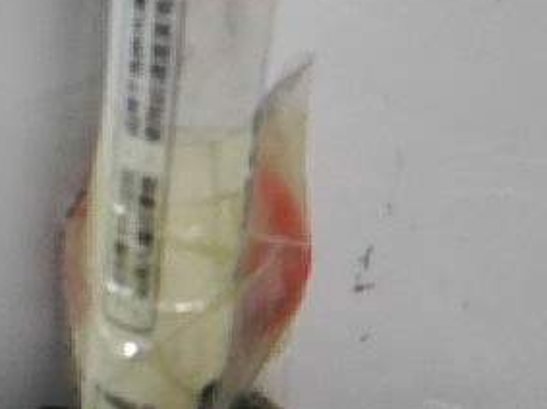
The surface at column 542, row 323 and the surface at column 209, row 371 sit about 5.7 cm from each other.
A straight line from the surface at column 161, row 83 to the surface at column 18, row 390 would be 5.5 cm long.
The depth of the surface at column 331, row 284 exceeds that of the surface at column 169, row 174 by 3.7 cm.
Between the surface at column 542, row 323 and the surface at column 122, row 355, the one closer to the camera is the surface at column 122, row 355.
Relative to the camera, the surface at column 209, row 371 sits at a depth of 9.9 cm.
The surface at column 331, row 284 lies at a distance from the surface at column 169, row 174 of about 4.3 cm.
